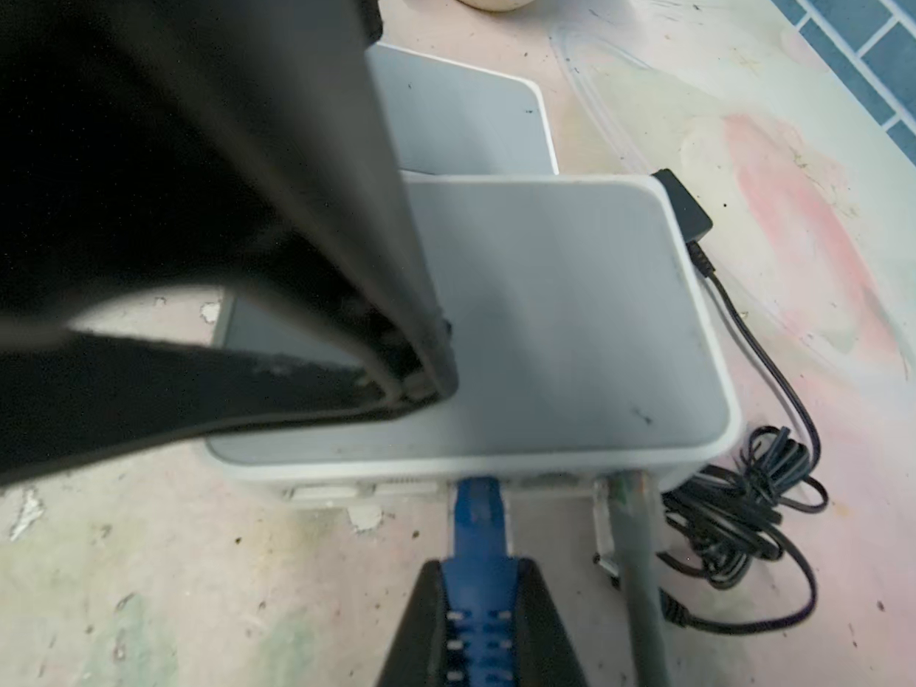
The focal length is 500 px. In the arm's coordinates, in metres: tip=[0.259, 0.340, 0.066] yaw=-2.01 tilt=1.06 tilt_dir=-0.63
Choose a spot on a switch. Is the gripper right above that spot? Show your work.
Switch: at (556, 321)
Where the gripper would land: (465, 579)
Gap right in the image ≈ 0.014 m
Gap up in the image ≈ 0.044 m
Image right, in the arm's axes = (cos(yaw), sin(yaw)) = (cos(-2.01), sin(-2.01)) = (-0.425, -0.905)
Image up, in the arm's axes = (-sin(yaw), cos(yaw)) = (0.905, -0.425)
Move = gap right × image right + gap up × image up = 0.014 × (-0.425, -0.905) + 0.044 × (0.905, -0.425) = (0.034, -0.031) m
New position = tip + move = (0.259, 0.340) + (0.034, -0.031) = (0.293, 0.309) m
Length of the move = √(0.034² + (-0.031)²) = 0.046 m
Lined up (within 0.02 m)? 0.046 ≥ 0.02, so no
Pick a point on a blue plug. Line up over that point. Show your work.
Blue plug: at (474, 504)
Where the gripper would land: (465, 579)
Gap right in the image ≈ -0.002 m
Gap up in the image ≈ 0.011 m
Image right, in the arm's axes = (cos(yaw), sin(yaw)) = (cos(-2.01), sin(-2.01)) = (-0.425, -0.905)
Image up, in the arm's axes = (-sin(yaw), cos(yaw)) = (0.905, -0.425)
Move = gap right × image right + gap up × image up = -0.002 × (-0.425, -0.905) + 0.011 × (0.905, -0.425) = (0.011, -0.003) m
New position = tip + move = (0.259, 0.340) + (0.011, -0.003) = (0.270, 0.337) m
Length of the move = √(0.011² + (-0.003)²) = 0.011 m
Lined up already (within 0.02 m)? 0.011 < 0.02, so yes
